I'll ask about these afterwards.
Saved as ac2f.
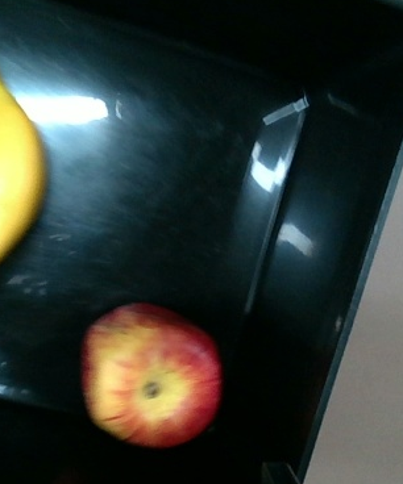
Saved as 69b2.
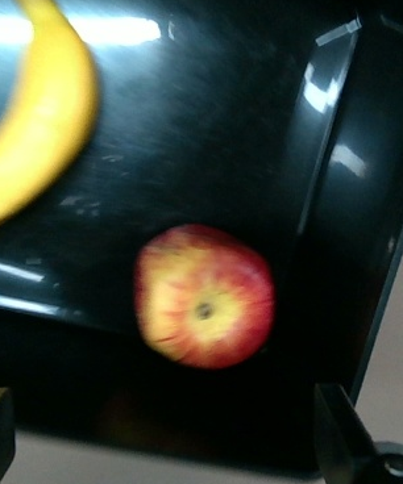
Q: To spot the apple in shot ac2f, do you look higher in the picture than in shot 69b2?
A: No
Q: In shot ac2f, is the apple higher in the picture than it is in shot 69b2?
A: No
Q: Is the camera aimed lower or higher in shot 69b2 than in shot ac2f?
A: Lower
